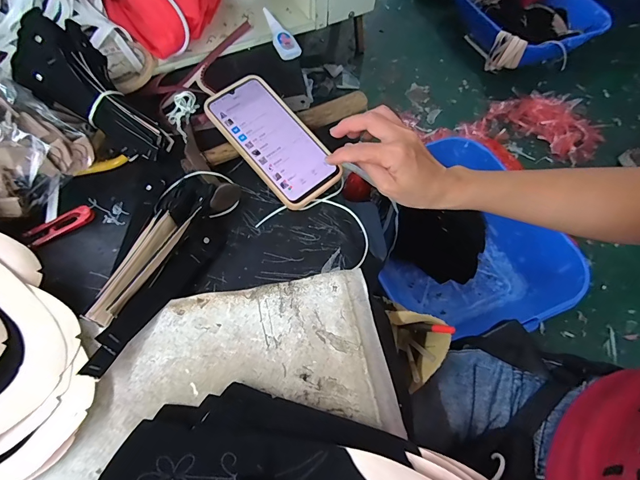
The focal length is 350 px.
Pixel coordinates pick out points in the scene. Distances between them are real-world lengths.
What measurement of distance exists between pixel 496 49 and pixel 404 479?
1690 mm

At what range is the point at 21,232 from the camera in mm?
361

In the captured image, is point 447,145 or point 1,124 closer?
point 1,124

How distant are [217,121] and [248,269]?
17.2cm

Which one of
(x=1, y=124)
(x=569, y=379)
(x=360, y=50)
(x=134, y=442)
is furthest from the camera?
(x=360, y=50)

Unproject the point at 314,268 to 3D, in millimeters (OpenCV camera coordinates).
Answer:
(-5, 29, 355)

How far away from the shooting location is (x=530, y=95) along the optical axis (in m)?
1.422

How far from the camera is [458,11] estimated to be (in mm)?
1643

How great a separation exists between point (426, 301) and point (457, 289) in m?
0.109

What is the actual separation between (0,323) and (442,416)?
40.2cm

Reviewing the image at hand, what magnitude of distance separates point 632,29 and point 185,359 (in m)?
2.418

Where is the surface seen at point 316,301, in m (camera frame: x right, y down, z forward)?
(-0.003, 0.054, 0.312)

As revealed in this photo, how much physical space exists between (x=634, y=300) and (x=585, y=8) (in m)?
1.296

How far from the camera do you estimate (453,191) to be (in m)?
0.350

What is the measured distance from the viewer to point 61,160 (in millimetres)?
350

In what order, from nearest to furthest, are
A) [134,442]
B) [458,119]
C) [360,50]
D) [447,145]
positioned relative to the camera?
[134,442]
[447,145]
[458,119]
[360,50]

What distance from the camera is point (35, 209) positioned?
1.230 ft

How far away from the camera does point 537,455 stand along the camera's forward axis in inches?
13.22

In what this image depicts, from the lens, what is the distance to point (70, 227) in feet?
1.199

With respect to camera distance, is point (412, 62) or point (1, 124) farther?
point (412, 62)

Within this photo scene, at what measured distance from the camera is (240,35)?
1.675ft

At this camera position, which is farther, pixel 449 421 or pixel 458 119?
pixel 458 119

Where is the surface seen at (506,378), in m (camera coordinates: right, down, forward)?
(0.208, 0.155, 0.396)
